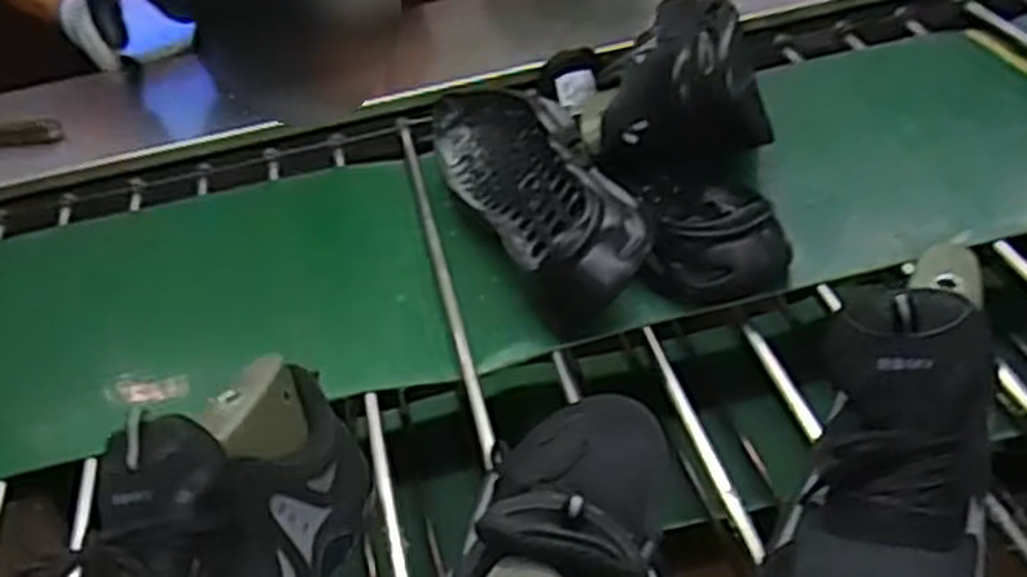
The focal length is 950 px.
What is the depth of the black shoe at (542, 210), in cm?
80.0
